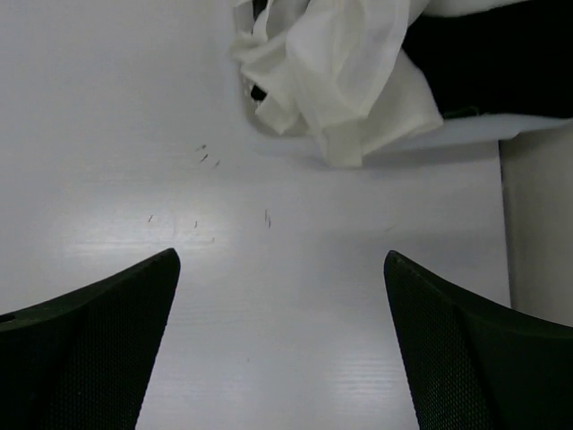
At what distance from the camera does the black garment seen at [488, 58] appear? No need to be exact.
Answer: 9 inches
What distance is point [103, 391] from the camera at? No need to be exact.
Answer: 4 inches
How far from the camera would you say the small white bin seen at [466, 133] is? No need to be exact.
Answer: 10 inches
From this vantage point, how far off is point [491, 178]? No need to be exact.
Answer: 14 inches
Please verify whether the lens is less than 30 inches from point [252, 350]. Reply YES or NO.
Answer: YES
